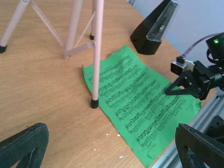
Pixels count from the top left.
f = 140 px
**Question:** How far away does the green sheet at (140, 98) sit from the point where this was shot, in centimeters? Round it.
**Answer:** The camera is 39 cm from the green sheet at (140, 98).

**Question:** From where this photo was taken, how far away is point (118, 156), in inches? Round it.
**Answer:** It's about 11 in away.

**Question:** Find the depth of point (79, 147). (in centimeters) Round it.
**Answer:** Roughly 27 cm.

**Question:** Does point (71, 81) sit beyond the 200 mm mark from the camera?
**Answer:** yes

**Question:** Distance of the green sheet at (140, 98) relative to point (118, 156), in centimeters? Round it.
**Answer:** Roughly 17 cm in a straight line.

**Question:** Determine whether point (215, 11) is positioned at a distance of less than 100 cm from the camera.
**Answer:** yes

